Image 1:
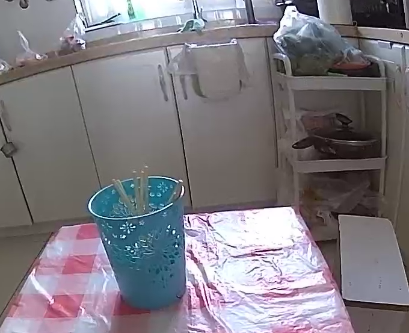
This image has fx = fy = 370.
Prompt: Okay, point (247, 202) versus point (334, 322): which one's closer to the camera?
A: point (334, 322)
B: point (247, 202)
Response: A

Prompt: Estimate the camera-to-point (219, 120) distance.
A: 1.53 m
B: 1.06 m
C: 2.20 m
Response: A

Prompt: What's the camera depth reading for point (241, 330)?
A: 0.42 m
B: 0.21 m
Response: A

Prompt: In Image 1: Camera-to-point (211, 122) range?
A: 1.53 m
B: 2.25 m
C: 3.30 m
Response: A

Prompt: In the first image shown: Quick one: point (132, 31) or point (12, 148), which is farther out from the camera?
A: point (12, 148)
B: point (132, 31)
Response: B

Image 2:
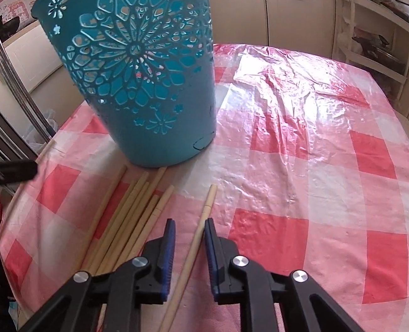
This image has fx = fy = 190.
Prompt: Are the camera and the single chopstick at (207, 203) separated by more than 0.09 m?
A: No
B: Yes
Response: B

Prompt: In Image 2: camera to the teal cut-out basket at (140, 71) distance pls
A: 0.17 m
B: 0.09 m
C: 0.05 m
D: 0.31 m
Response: B

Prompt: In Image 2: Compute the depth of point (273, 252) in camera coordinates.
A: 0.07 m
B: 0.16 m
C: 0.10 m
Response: C

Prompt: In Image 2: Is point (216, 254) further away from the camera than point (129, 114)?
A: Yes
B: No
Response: B

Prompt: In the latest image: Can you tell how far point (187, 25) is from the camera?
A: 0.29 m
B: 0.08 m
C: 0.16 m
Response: B

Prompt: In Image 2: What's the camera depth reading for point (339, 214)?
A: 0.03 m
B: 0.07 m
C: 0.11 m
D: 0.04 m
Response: C

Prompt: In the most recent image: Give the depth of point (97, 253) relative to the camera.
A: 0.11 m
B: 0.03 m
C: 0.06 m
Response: A

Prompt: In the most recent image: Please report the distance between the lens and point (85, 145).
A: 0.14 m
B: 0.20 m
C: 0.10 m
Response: B

